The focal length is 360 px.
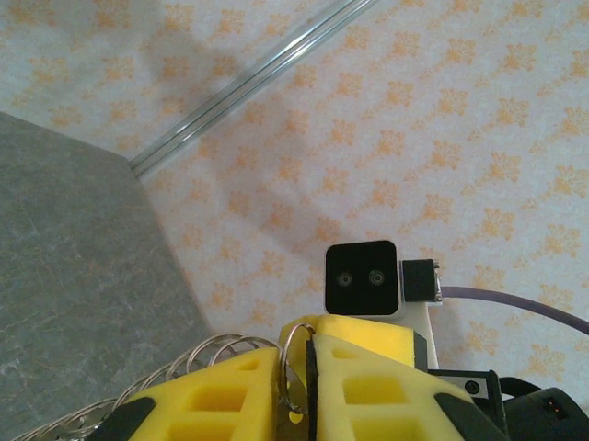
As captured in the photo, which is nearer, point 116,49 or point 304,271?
point 116,49

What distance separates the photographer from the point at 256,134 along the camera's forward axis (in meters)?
0.735

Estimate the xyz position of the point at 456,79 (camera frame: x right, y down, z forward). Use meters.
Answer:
(0.292, -0.250, 0.631)

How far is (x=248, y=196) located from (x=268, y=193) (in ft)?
0.136

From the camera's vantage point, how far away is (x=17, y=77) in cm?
49.9

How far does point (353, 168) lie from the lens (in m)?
0.670

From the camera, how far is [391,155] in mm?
652

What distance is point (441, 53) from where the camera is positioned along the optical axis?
0.643 meters

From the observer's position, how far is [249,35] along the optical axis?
2.122 feet

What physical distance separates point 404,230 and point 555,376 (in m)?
0.312

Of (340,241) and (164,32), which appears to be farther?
(340,241)

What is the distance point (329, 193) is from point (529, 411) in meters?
0.508

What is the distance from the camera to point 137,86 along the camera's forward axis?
62.0 centimetres

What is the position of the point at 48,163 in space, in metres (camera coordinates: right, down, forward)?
(-0.370, -0.090, 0.550)

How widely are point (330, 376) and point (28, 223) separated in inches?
20.30

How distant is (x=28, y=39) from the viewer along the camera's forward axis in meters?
0.464

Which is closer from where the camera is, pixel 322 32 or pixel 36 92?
pixel 36 92
